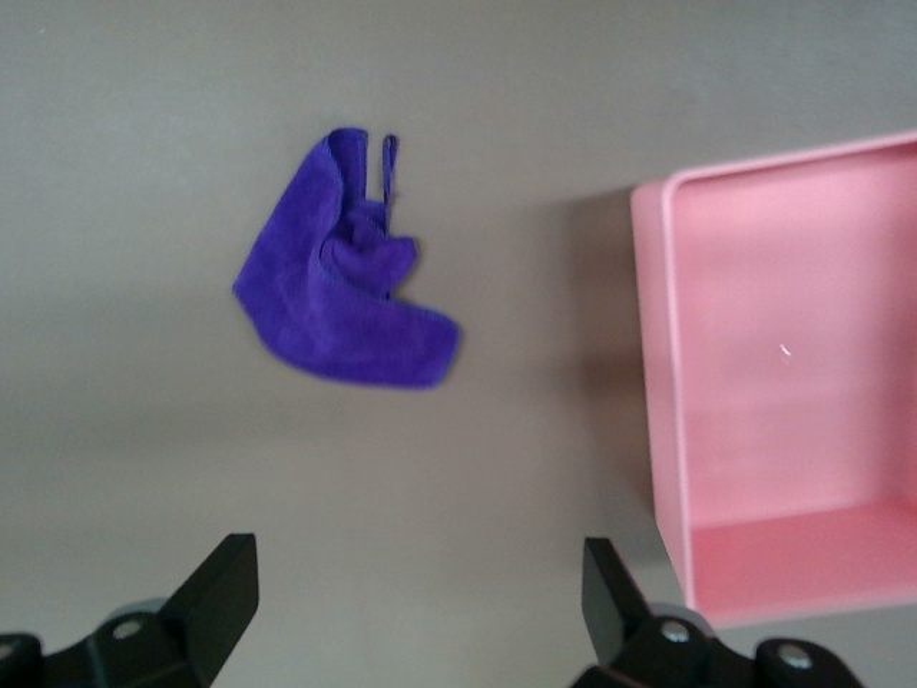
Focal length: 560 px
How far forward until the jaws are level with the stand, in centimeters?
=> not in this picture
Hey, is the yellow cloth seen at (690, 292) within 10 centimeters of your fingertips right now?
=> not found
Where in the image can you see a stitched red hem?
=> not in the image
